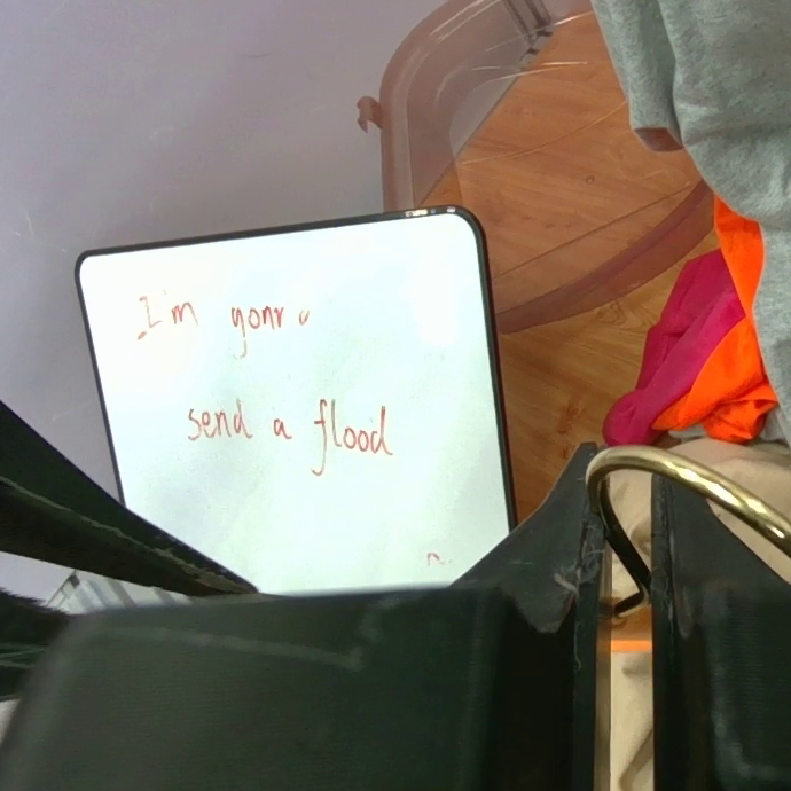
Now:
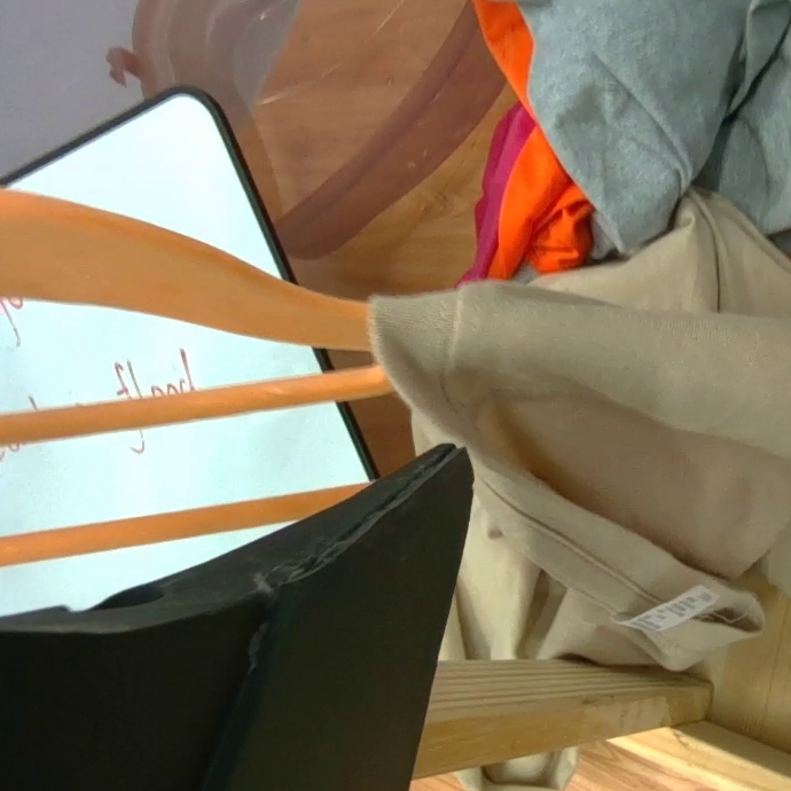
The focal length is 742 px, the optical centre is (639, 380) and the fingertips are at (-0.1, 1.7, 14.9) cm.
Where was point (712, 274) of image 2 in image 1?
out of view
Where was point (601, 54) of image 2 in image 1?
out of view
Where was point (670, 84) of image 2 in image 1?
out of view
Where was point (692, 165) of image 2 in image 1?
out of view
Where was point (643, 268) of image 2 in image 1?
out of view
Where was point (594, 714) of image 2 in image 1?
out of view
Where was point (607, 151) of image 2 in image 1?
out of view
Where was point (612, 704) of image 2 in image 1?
out of view
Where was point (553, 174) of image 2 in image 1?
[753, 373]
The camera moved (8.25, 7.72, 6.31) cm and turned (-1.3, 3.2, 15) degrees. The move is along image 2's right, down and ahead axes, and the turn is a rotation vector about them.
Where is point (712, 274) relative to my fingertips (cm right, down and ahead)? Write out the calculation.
In image 1: out of view, so can't triangulate
Depth by eye ≈ 36.2 cm
Right of the camera = (x − centre x) × depth ÷ focal length = (712 − 639) × 36.2 ÷ 742 = 3.6 cm
Down from the camera = (y − centre y) × depth ÷ focal length = (274 − 380) × 36.2 ÷ 742 = -5.2 cm
From the fingertips = (right, down, depth) − fingertips = (3.6, -5.2, 36.2) − (-0.1, 1.7, 14.9) = (3.7, -6.9, 21.3) cm
Between the fingers? no
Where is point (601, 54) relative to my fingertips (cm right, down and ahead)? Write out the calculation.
In image 1: out of view, so can't triangulate
Depth by eye ≈ 33.3 cm
Right of the camera = (x − centre x) × depth ÷ focal length = (601 − 639) × 33.3 ÷ 742 = -1.7 cm
Down from the camera = (y − centre y) × depth ÷ focal length = (54 − 380) × 33.3 ÷ 742 = -14.6 cm
From the fingertips = (right, down, depth) − fingertips = (-1.7, -14.6, 33.3) − (-0.1, 1.7, 14.9) = (-1.6, -16.3, 18.4) cm
Between the fingers? no
